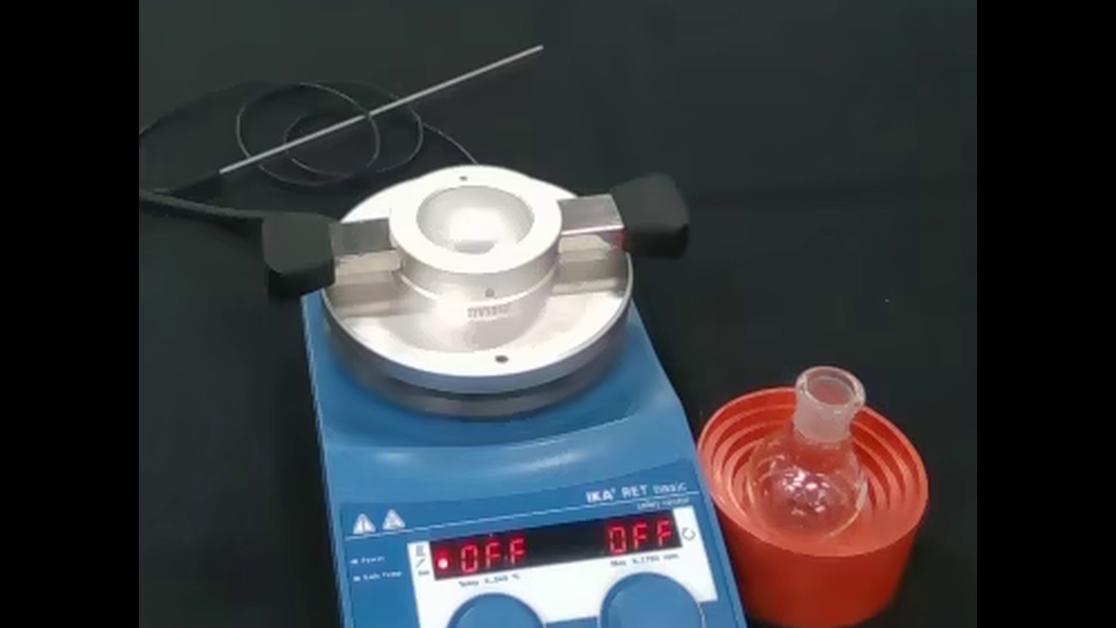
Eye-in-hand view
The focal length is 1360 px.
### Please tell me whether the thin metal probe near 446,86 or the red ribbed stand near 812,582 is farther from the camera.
The thin metal probe.

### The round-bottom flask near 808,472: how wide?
4.1 cm.

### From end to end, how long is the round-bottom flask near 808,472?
7.5 cm.

